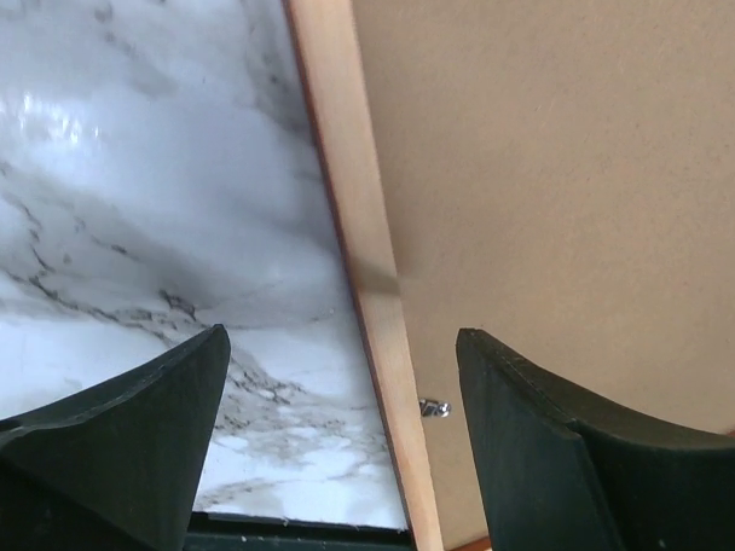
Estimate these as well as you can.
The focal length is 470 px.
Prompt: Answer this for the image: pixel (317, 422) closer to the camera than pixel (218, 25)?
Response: No.

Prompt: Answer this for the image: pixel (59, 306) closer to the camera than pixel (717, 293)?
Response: Yes.

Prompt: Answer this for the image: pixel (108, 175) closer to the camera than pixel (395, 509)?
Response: Yes.

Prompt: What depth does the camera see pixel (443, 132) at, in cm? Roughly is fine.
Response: ~15 cm.

